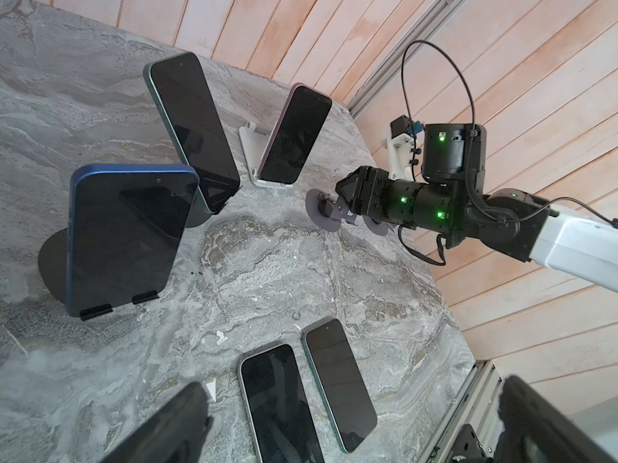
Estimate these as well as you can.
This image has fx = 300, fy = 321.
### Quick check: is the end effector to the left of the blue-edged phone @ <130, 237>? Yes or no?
No.

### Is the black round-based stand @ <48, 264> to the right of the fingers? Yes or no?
No.

